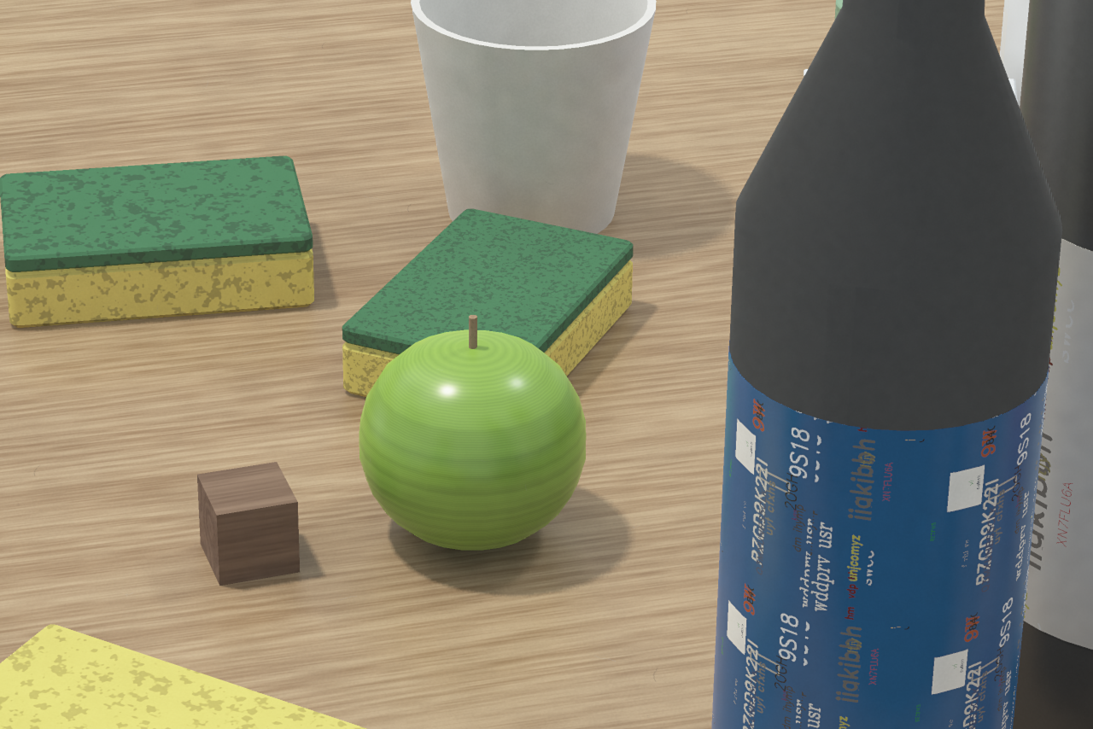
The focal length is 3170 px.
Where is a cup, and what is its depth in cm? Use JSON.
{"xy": [534, 102], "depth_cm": 109.8}
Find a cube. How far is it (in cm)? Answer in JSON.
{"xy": [248, 523], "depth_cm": 93.1}
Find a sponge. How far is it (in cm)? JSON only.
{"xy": [155, 241], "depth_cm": 107.5}
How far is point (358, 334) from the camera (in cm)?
102.6
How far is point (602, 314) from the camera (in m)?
1.07
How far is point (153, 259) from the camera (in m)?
1.07
